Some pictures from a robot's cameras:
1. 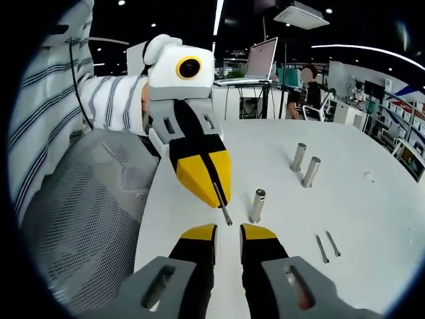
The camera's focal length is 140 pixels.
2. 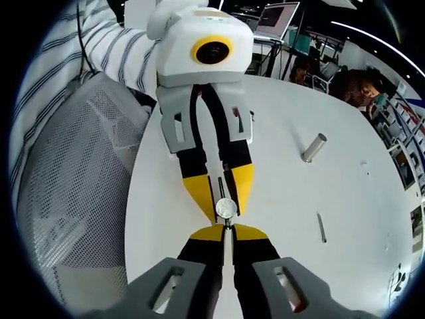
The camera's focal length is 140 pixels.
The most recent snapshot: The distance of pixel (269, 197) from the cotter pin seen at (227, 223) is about 4.1 in.
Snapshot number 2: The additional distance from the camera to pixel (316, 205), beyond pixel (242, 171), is 2.9 in.
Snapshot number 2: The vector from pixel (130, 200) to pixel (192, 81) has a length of 7.2 in.
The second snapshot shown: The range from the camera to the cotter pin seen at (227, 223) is 4.6 in.
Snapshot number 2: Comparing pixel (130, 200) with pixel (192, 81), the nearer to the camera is pixel (192, 81).
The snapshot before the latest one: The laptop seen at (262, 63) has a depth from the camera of 23.1 in.
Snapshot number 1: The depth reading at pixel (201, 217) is 8.3 in.
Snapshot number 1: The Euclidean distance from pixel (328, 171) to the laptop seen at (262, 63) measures 24.6 in.
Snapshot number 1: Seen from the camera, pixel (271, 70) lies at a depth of 20.8 in.
